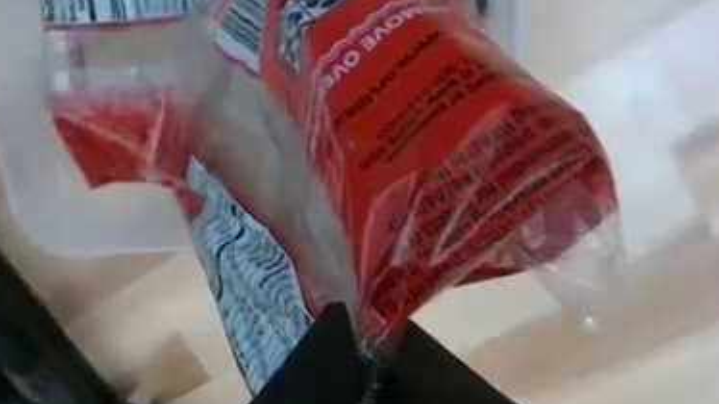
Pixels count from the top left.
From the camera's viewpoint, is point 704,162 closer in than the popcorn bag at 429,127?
no

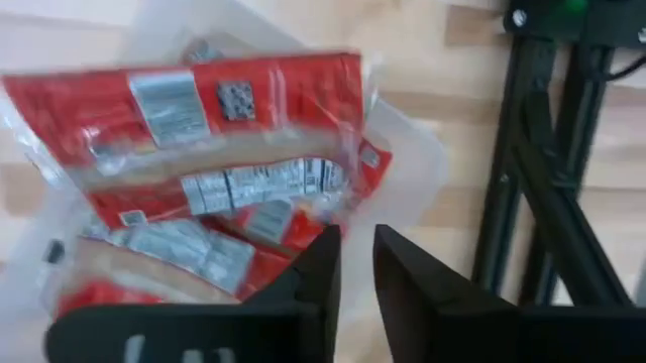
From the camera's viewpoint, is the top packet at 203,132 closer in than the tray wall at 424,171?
yes

